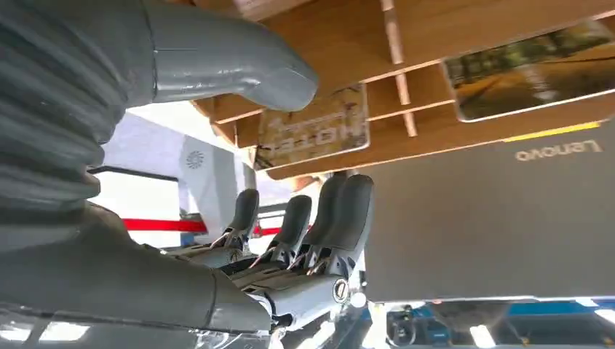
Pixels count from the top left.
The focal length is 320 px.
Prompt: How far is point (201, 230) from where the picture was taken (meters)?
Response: 1.425 m.

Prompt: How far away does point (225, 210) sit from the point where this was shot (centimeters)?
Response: 140.1 cm.

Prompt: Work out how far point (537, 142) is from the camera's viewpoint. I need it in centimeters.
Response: 28.4 cm.

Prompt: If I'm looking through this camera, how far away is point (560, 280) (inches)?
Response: 9.4 in.

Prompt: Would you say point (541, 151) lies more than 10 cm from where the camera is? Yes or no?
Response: Yes.

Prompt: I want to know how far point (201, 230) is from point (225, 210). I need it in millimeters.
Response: 150 mm.

